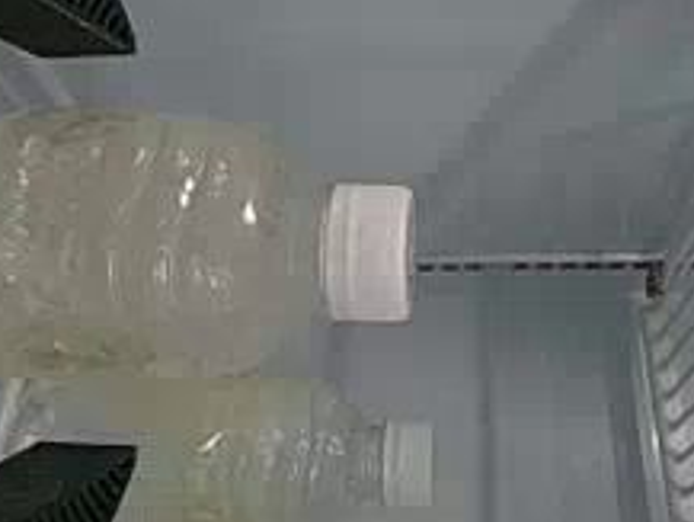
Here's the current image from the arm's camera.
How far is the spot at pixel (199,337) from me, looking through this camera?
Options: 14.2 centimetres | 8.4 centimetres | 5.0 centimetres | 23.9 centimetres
14.2 centimetres
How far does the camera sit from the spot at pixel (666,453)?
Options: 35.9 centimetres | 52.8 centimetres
35.9 centimetres
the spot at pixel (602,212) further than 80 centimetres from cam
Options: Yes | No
No
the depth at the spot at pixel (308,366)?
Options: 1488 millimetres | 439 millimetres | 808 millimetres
439 millimetres
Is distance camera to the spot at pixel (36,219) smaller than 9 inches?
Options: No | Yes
Yes
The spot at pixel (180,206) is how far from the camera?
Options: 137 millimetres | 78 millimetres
137 millimetres
